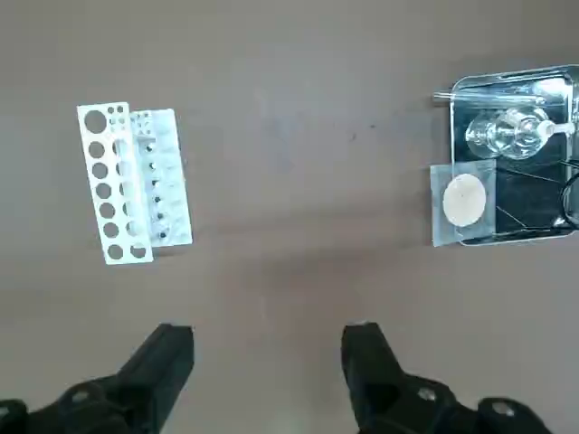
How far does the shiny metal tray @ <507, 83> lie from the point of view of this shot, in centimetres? 53.1
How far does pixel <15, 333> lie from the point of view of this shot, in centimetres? 62.9
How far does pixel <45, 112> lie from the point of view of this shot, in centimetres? 55.6
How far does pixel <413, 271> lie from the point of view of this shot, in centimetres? 59.3
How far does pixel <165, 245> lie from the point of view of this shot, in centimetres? 58.8
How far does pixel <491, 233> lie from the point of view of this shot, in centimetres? 57.3
